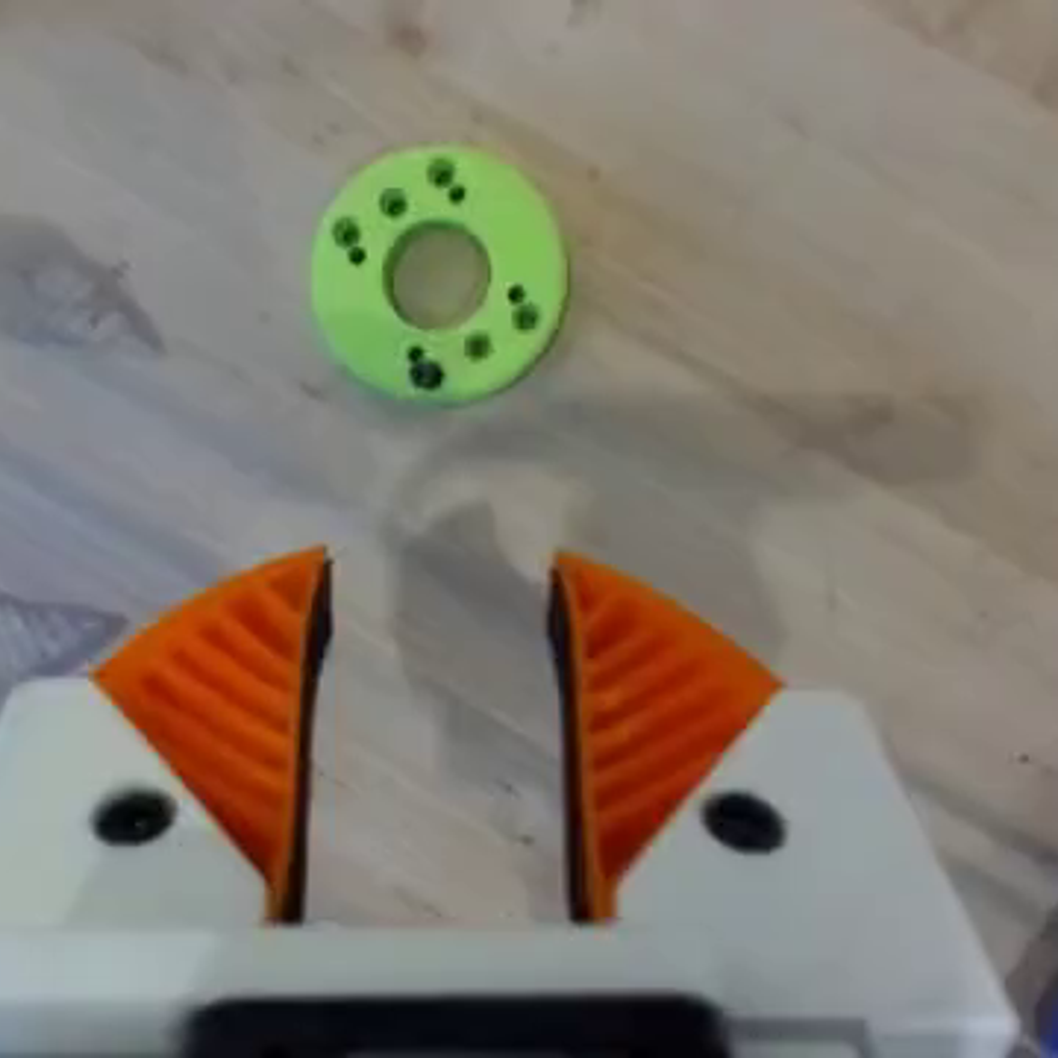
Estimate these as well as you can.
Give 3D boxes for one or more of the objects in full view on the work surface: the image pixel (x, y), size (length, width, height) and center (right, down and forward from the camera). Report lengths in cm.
1. green ring: [398, 192]; [8.6, 8.6, 2.0]; [-3.1, -8.9, 37.9] cm

